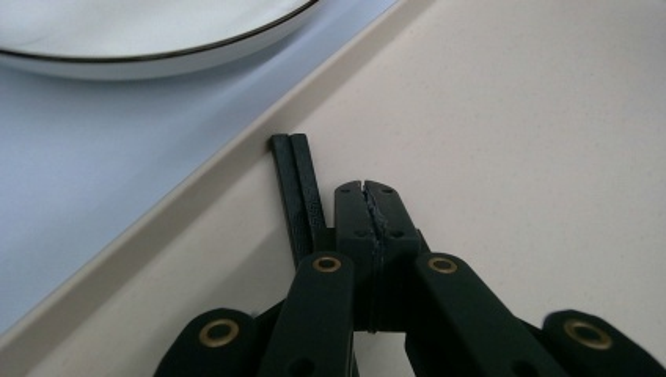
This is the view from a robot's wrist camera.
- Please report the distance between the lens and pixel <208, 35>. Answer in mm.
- The depth is 133 millimeters.
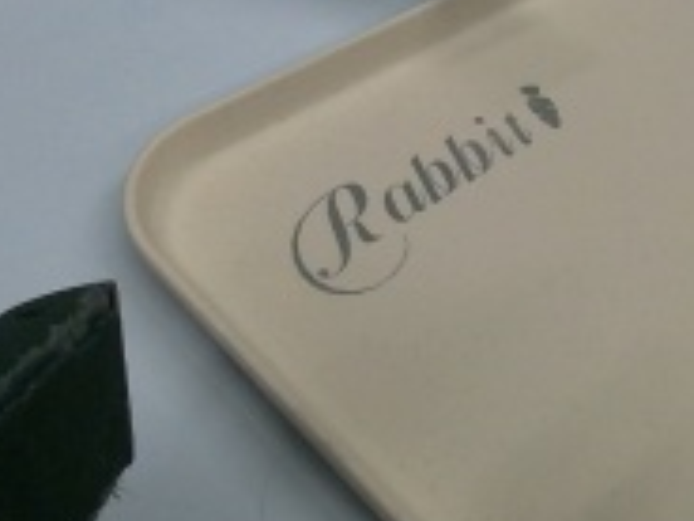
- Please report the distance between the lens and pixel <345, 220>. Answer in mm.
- The depth is 219 millimeters.
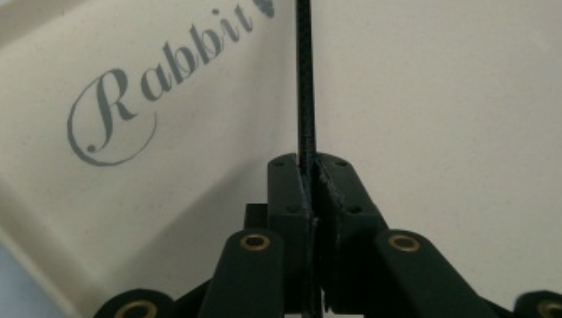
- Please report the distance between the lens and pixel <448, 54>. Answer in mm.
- The depth is 170 millimeters.
